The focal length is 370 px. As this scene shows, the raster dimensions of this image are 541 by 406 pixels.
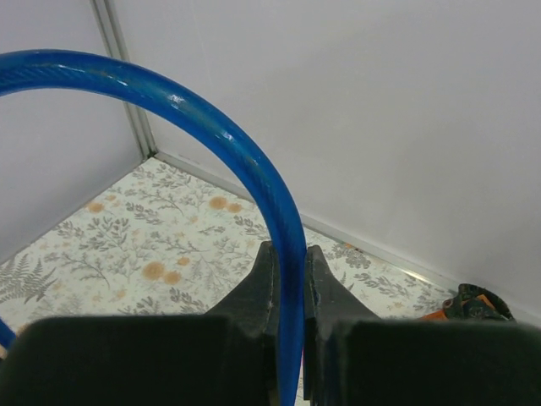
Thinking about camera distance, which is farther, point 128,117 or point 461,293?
point 128,117

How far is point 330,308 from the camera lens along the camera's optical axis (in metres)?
0.081

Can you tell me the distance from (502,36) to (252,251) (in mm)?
524

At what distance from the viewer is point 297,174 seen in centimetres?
72.5

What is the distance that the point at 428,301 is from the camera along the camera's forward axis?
635mm

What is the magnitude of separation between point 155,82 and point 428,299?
654mm

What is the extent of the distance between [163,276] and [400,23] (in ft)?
1.839

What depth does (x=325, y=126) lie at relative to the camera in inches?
24.38

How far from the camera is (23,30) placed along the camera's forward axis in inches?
24.94

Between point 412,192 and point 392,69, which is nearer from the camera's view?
point 392,69

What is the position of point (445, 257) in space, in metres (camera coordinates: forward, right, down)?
(0.646, 0.322, 0.100)

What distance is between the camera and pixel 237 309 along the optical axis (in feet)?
0.270

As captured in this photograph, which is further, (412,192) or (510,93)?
(412,192)

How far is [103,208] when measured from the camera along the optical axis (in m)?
0.802

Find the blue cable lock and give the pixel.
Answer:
(214,127)

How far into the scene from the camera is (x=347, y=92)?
559 millimetres

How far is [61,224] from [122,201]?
0.124 meters

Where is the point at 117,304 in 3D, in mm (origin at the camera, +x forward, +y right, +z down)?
(643, -262, 174)
